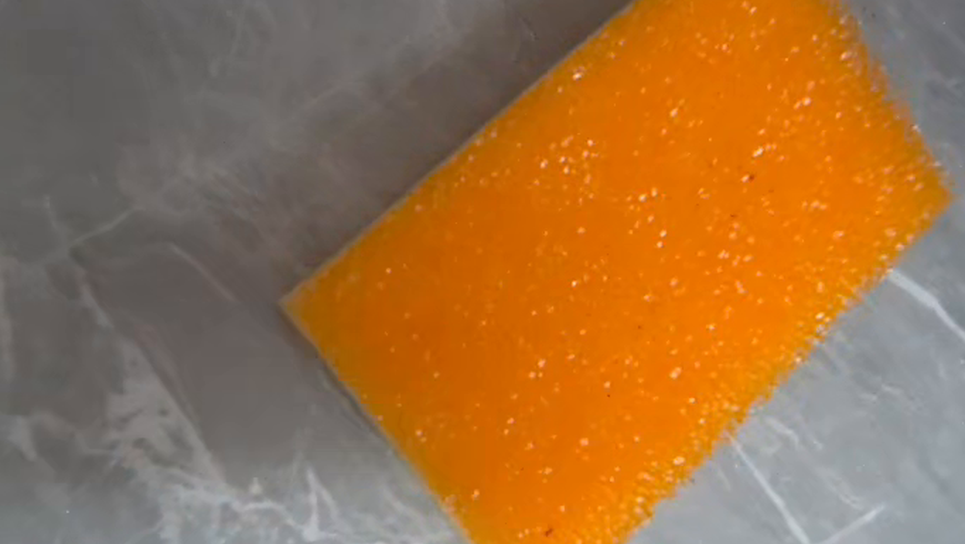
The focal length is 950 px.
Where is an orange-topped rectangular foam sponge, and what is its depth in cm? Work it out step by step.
Location: (559, 320)
Edges: (410, 463), (875, 65)
Size in pixels = sqrt((875 - 410)^2 + (463 - 65)^2) = 612 px
Actual size ≈ 11.2 cm
Depth = focal length * actual size / size in pixels = 950 * 11.2 / 612 = 17.4 cm
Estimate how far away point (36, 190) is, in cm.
15.6
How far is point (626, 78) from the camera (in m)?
0.166
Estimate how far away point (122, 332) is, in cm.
16.1
